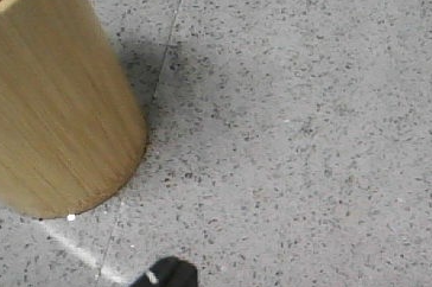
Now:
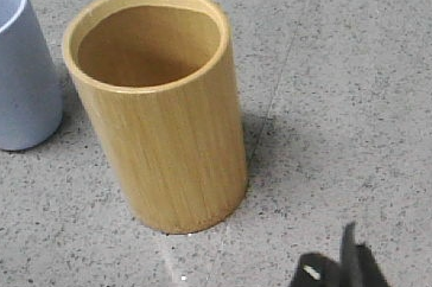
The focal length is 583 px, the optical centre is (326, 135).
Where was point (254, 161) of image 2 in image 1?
[154, 108]
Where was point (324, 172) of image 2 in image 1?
[249, 116]
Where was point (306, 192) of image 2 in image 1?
[226, 146]
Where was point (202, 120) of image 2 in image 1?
[31, 79]
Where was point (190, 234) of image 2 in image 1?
[71, 216]
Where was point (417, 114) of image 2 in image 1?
[367, 27]
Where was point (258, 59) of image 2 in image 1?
out of view
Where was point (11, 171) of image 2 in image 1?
out of view
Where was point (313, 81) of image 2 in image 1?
out of view
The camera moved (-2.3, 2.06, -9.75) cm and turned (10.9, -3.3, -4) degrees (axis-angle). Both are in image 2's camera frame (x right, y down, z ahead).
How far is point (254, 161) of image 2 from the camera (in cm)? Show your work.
Same point in image 1: (154, 108)
Lens distortion: small
Without the rotation = (154, 108) rotated by (-10.9, 3.3, 4) degrees = (187, 208)
Shift in x = 187 - 254 = -67 px
Pixels from centre = 187 - 326 = -139 px
Depth = (focal length * move right - pixels from centre * move ahead) / shift = (583 * (-2.3) - (-139) * (-9.75)) / (-67) = (-1340.9 - 1355.25) / (-67) = -2696.15 / (-67) = 40.2 cm
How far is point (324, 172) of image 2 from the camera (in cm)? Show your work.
Same point in image 1: (249, 116)
Lens distortion: small
Without the rotation = (249, 116) rotated by (-10.9, 3.3, 4) degrees = (280, 223)
Shift in y = 223 - 172 = 51 px
Pixels from centre = 223 - 135 = 88 px
Depth = (focal length * move down - pixels from centre * move ahead) / shift = (583 * 2.06 - 88 * (-9.75)) / 51 = (1200.98 - (-858)) / 51 = 2058.98 / 51 = 40.4 cm
